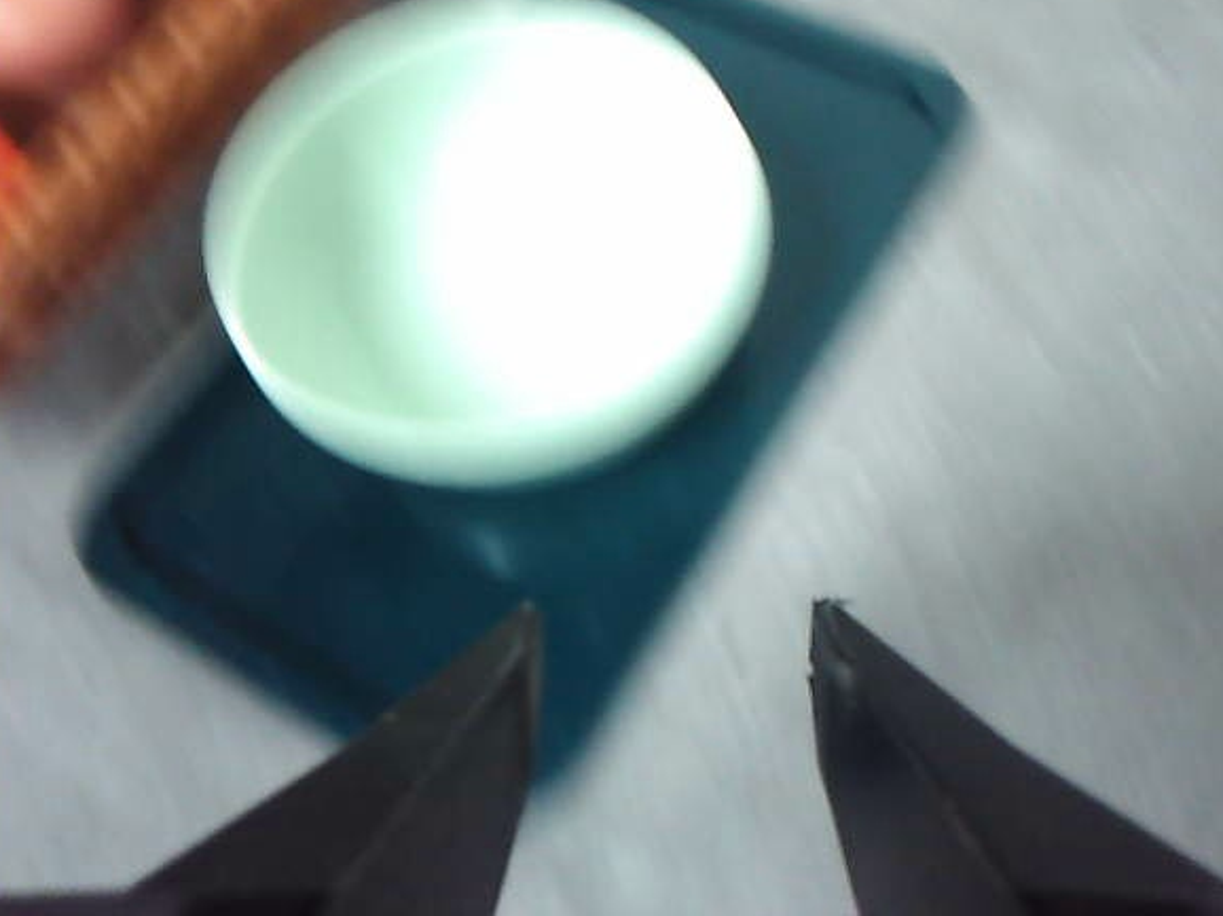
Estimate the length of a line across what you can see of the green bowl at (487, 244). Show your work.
Real size: about 13.1 cm
Opposite edges: (244, 358), (732, 114)
Apparent size = sqrt((732 - 244)^2 + (358 - 114)^2) = 546 px
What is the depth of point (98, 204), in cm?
28.7
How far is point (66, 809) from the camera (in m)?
0.25
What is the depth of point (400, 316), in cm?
28.0
